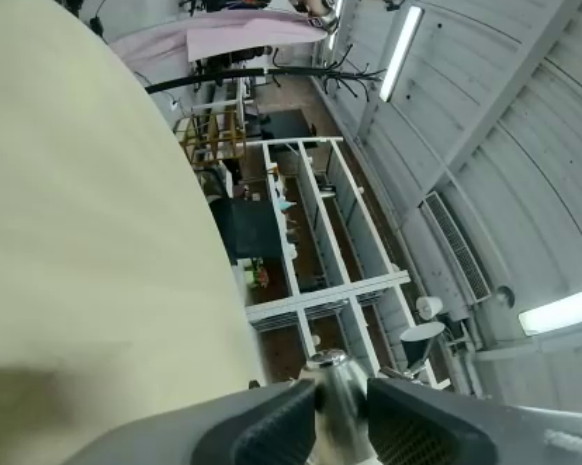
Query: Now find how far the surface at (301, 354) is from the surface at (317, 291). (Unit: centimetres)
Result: ~76.0 centimetres.
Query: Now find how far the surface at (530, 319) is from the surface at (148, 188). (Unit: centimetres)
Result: ~194.1 centimetres.
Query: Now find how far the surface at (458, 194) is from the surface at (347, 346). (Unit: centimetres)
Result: ~197.9 centimetres.
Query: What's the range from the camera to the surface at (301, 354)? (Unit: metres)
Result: ~1.810 metres.
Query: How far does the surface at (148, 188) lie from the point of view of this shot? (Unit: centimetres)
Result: ~27.0 centimetres.
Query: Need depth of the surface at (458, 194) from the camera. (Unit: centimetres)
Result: ~183.0 centimetres.
